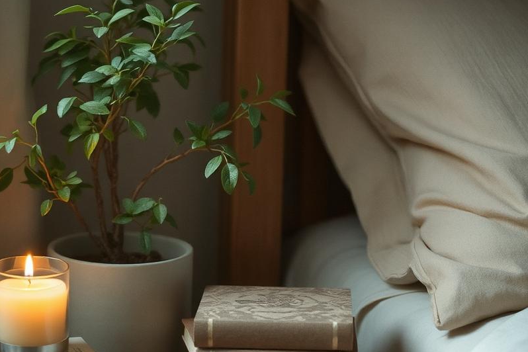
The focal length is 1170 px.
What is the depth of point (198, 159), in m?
1.46
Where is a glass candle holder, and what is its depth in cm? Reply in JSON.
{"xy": [30, 311], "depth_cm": 104.3}
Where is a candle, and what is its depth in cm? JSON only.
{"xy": [30, 309], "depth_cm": 104.2}
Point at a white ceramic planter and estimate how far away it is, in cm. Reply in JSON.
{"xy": [130, 305], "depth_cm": 115.7}
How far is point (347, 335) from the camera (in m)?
1.06
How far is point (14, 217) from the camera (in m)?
1.26
